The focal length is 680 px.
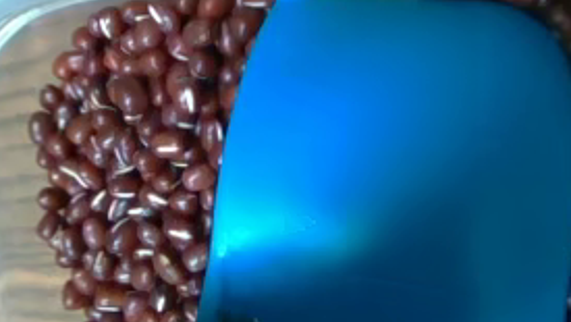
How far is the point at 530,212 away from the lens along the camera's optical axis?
0.099 metres

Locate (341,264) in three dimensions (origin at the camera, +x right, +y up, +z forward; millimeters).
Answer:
(7, -14, 93)

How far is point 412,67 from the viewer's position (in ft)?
0.326

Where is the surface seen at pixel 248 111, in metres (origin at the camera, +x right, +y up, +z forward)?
(-0.006, 0.007, 0.097)

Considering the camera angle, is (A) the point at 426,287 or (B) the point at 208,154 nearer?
(A) the point at 426,287

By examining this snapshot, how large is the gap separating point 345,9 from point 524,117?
31mm

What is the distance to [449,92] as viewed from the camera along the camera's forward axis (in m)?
0.098

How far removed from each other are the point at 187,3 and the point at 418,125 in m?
0.058

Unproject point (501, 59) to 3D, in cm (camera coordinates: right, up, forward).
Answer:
(3.2, 1.5, 10.4)

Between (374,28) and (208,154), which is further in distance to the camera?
(208,154)

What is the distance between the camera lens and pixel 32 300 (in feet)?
0.729

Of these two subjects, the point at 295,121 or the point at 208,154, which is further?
the point at 208,154

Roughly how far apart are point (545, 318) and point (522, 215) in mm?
15

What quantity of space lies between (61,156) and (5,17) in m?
0.038

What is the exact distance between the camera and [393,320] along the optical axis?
0.310 feet

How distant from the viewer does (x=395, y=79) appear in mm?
98

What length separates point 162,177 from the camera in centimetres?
13.9

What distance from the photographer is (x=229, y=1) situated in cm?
13.0

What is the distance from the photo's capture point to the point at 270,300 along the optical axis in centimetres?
9.3
